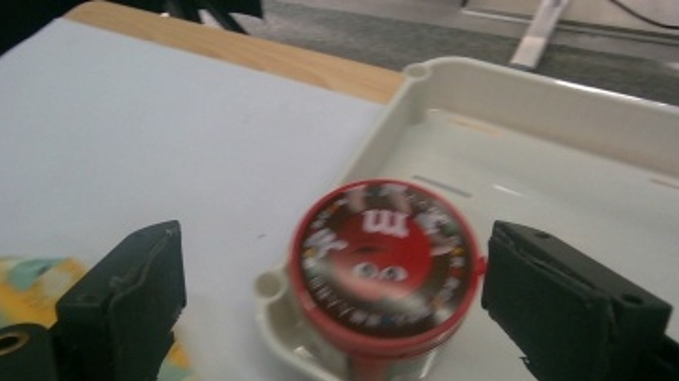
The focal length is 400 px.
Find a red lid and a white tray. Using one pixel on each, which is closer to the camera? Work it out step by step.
Red lid: pixel (385, 270), depth ≈ 13.1 cm
White tray: pixel (557, 156), depth ≈ 23.9 cm
Compare the depths: 13.1 < 23.9
Closer: red lid
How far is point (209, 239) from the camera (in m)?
0.24
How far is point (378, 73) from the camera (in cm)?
33.4
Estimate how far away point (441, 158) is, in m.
0.25
